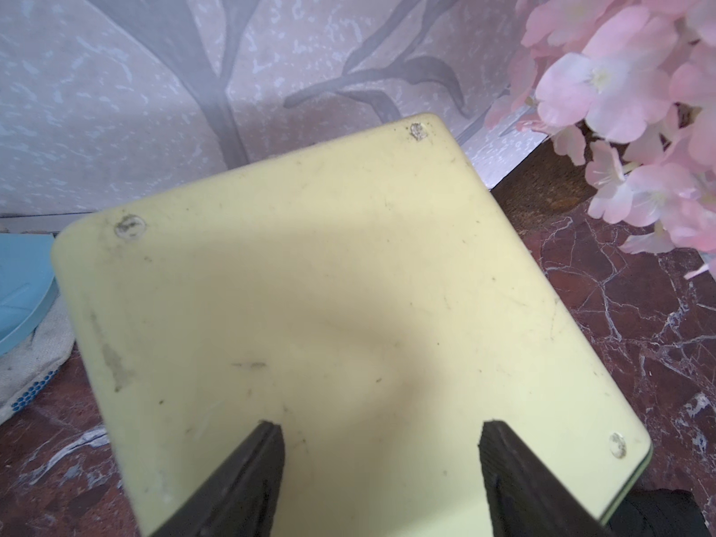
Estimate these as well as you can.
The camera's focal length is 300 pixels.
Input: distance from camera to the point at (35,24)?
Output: 21.4 centimetres
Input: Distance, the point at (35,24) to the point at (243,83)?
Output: 12.5 centimetres
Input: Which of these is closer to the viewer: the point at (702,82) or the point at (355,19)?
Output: The point at (702,82)
